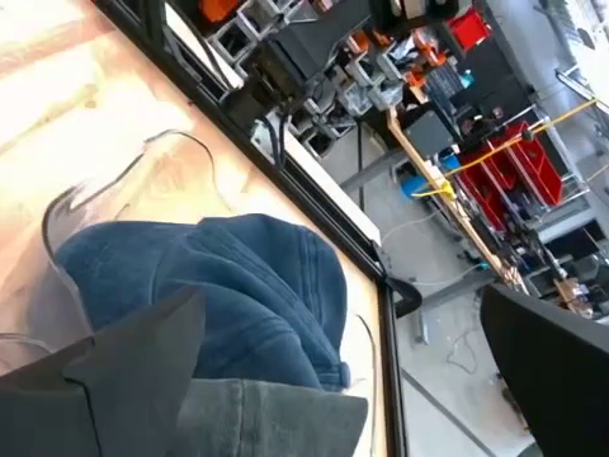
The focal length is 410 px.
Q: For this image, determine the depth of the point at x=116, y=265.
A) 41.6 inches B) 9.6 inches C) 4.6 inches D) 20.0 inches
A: B)
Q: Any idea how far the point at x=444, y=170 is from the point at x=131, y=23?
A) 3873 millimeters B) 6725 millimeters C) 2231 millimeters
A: C)
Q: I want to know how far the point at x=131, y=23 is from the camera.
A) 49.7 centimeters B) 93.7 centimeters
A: A)
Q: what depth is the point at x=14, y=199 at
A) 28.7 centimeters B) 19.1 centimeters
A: A)
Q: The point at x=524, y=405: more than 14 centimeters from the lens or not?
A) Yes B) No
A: B)
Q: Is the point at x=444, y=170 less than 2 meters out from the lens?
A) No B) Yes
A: A)
